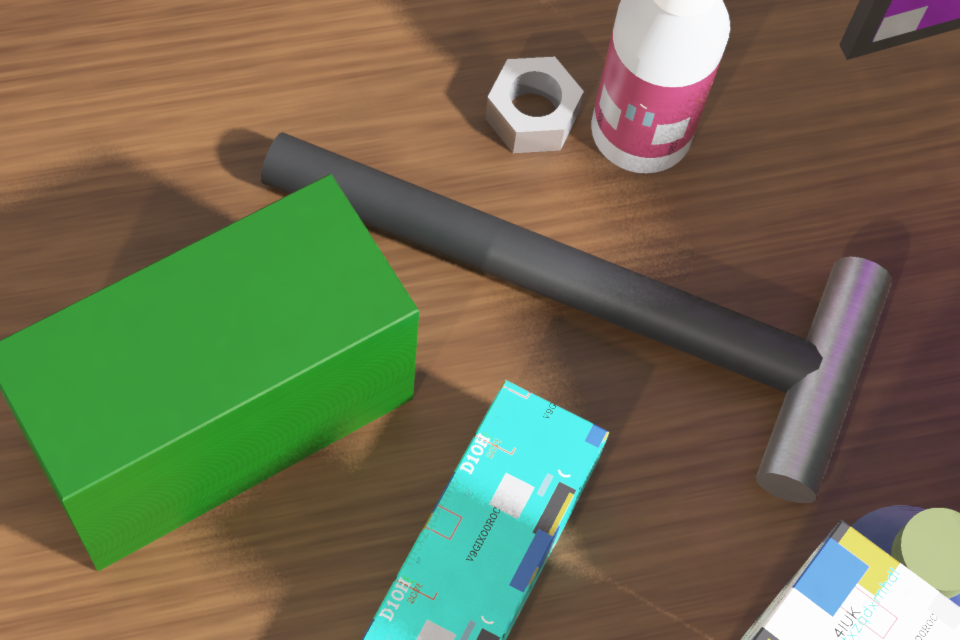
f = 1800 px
Order the hammer at (637, 303) and pixel (180, 373) by distance to the camera: which is closest? Pixel (180, 373)
Who is nearer to the camera, pixel (698, 112) or the box at (212, 369)? The box at (212, 369)
If I'm looking through this camera, how far away is the nut at (541, 83)? 842 mm
What's the depth to pixel (593, 431)? 746 mm
Depth of pixel (456, 495) from the viewer? 731 mm
What's the distance from my viewpoint to pixel (357, 203)? 800 mm
